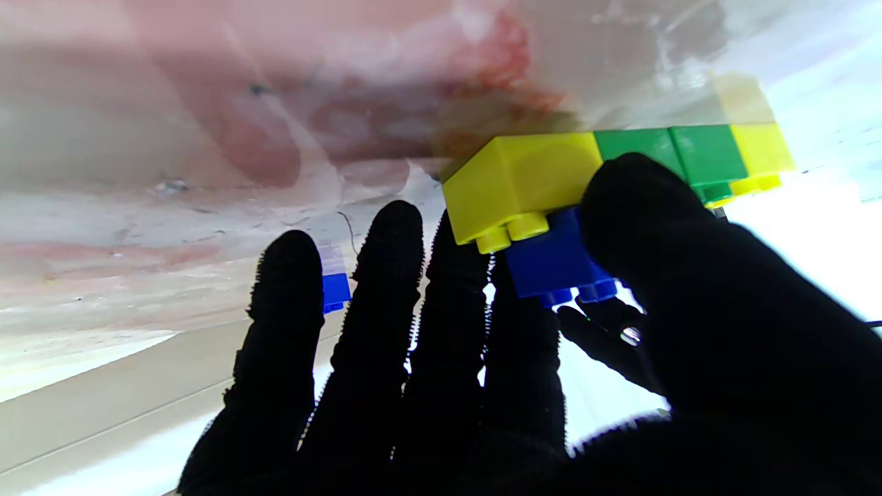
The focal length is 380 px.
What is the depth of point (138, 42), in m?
0.04
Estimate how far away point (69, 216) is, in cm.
7.8
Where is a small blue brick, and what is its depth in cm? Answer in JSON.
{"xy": [552, 266], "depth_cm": 9.0}
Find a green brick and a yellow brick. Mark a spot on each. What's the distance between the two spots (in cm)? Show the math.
Green brick: pixel (648, 142), depth ≈ 10.2 cm
Yellow brick: pixel (525, 178), depth ≈ 8.5 cm
Gap in the image plane ≈ 4.0 cm
Depth gap = 10.2 - 8.5 = 1.7 cm
Distance = √(gap in the image plane² + depth gap²) = √(4.0² + 1.7²) = 4.3 cm
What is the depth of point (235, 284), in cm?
19.5
